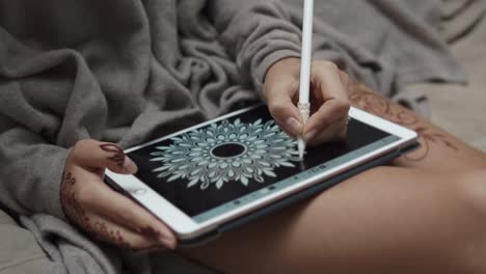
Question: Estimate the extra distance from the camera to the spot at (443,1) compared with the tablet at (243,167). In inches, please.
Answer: ~14.2 inches

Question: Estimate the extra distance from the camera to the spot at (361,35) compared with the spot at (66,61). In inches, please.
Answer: ~8.7 inches

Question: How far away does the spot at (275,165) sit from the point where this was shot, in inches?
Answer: ~28.7 inches

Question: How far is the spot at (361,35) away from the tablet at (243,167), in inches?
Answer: ~13.7 inches

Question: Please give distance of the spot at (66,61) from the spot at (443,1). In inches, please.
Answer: ~19.0 inches

